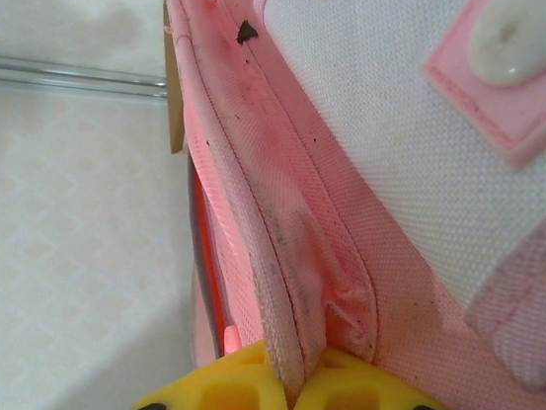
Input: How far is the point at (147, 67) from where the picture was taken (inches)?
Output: 27.1 inches
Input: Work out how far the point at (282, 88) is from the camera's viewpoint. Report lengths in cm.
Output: 11.4 centimetres
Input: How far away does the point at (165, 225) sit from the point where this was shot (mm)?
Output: 682 millimetres
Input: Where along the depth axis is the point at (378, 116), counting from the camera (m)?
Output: 0.074 metres
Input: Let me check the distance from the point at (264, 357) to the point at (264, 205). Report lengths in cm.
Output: 3.2 centimetres
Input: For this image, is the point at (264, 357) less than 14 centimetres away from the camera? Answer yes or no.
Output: Yes
